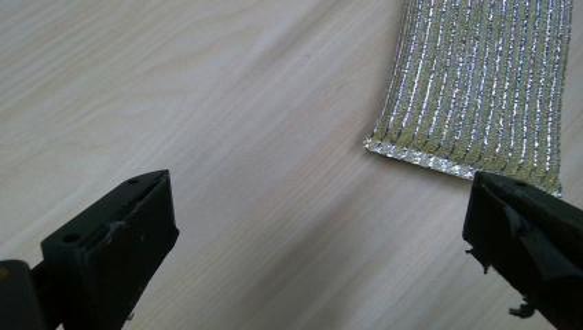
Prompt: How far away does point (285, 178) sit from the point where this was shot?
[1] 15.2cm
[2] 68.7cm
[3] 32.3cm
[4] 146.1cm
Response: 1

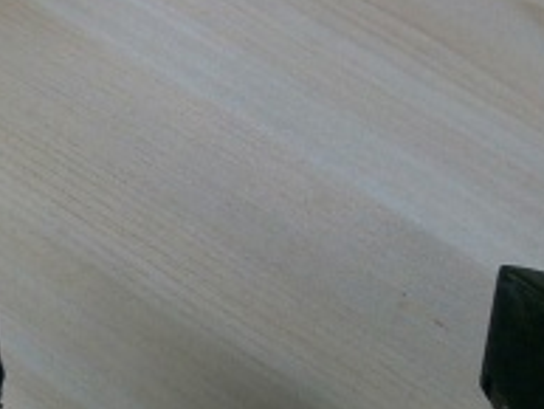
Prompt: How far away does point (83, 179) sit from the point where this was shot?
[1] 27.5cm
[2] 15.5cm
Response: 2

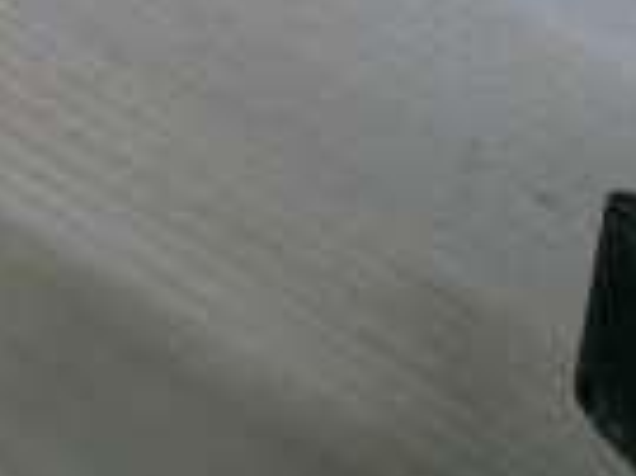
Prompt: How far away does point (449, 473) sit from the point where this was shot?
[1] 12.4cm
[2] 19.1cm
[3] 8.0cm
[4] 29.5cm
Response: 1

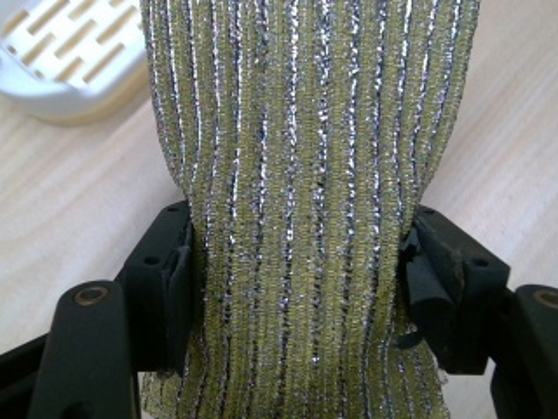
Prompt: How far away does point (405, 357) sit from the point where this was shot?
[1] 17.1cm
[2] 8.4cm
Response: 2

